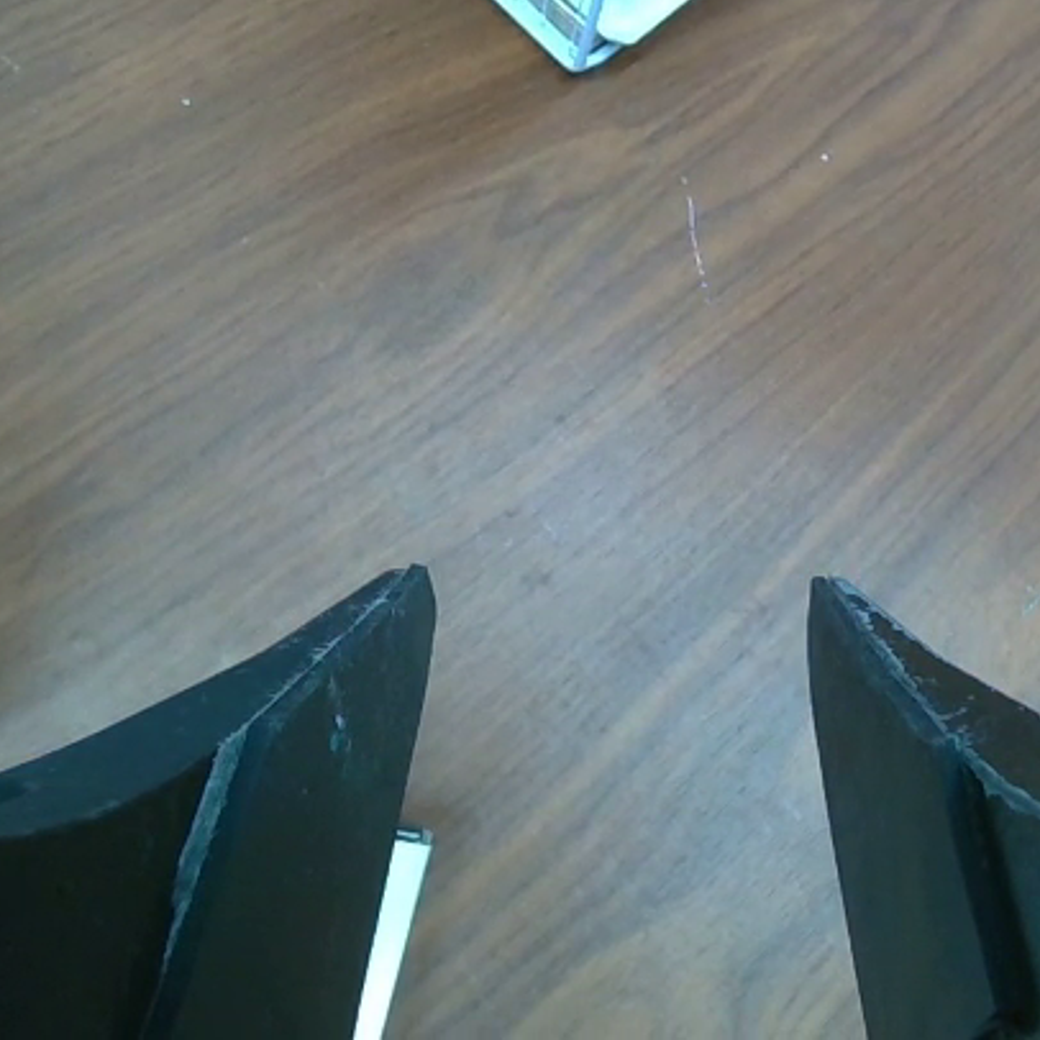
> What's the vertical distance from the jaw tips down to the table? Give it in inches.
around 5.5in
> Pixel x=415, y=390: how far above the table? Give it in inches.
around 0.0in
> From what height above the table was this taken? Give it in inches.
around 11.3in
